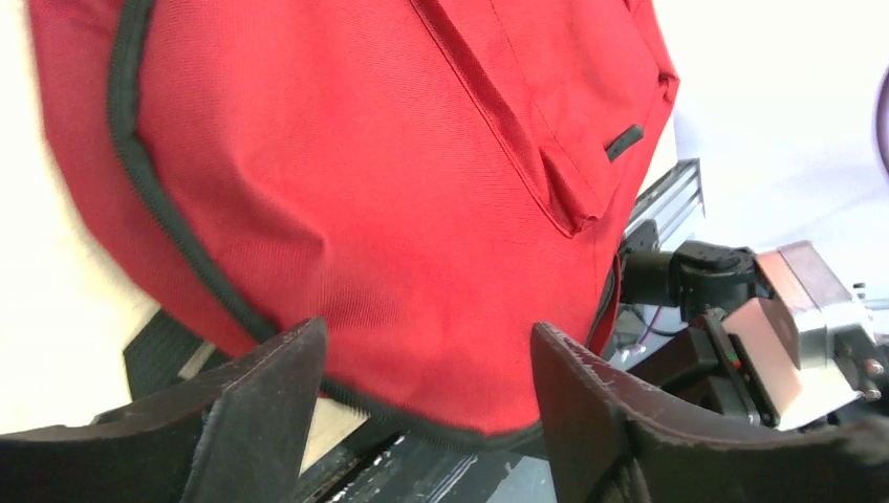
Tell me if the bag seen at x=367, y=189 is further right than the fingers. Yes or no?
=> No.
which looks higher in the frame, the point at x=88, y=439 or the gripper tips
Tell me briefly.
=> In the frame, the gripper tips appear higher than the point at x=88, y=439.
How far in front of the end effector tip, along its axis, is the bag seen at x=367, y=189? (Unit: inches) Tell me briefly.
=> Approximately 3.0 inches.
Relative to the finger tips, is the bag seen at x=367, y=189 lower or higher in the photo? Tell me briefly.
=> The bag seen at x=367, y=189 is higher in the photo.
